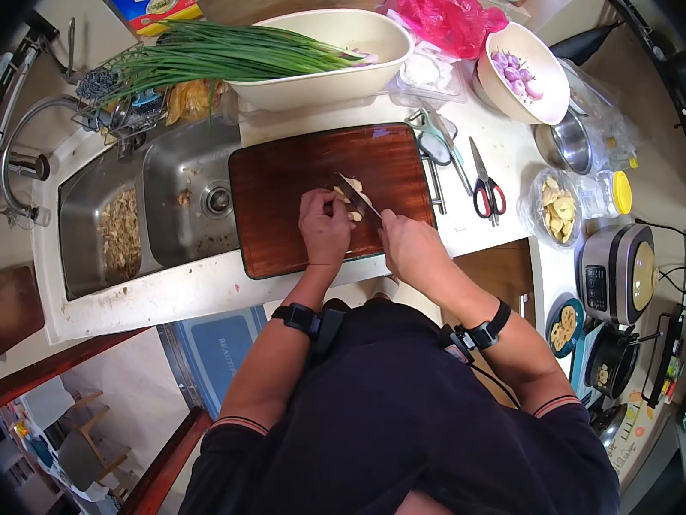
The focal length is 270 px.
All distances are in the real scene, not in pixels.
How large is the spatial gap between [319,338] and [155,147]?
0.61 m

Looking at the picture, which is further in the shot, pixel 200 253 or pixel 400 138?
pixel 200 253

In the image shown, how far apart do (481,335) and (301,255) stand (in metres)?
0.32

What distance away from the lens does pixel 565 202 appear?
17.27 inches

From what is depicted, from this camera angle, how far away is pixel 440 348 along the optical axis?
1.141 ft

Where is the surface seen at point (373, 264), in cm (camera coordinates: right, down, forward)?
(5.7, 1.3, 49.7)

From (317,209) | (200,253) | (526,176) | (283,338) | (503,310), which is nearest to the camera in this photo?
(503,310)

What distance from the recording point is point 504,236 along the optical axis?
1.724 ft

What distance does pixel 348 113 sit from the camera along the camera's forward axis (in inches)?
18.98

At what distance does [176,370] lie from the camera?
1251 millimetres

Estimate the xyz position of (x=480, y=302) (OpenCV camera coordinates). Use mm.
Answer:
(177, 57, 306)

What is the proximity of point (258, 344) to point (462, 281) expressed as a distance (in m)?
0.29

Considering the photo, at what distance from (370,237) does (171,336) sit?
1.40 metres

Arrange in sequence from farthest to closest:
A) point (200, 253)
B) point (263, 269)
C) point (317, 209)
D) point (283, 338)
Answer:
point (200, 253), point (263, 269), point (317, 209), point (283, 338)

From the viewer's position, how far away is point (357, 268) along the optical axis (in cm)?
49.8

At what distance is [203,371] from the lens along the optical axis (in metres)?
1.26

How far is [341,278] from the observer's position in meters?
0.51

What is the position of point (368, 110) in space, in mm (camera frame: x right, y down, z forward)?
(53, -305, 488)

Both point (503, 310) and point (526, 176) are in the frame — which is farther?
point (526, 176)

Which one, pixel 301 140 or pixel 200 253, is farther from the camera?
pixel 200 253

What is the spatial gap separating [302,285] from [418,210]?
0.856ft

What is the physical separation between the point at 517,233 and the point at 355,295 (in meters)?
0.84

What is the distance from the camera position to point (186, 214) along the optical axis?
25.20 inches
